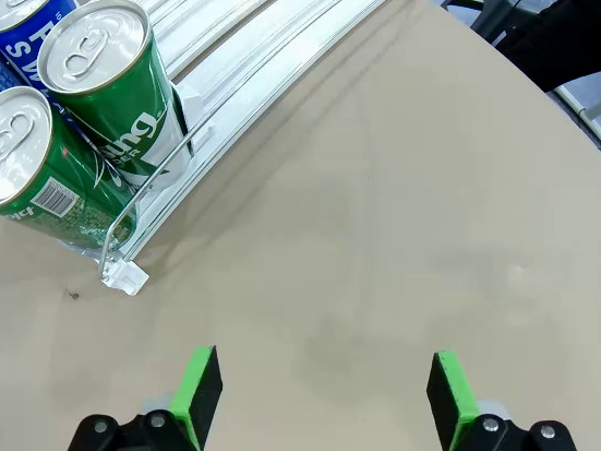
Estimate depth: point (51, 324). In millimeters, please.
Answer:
240 mm.
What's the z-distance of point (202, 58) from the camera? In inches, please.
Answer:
The camera is 11.5 in from point (202, 58).
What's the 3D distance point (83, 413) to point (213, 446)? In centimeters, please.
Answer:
About 9.9 cm apart.
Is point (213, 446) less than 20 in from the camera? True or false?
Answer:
True.
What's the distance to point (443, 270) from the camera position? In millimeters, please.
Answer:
Around 278 mm.
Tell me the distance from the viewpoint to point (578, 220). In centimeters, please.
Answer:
Point (578, 220) sits about 30.3 cm away.
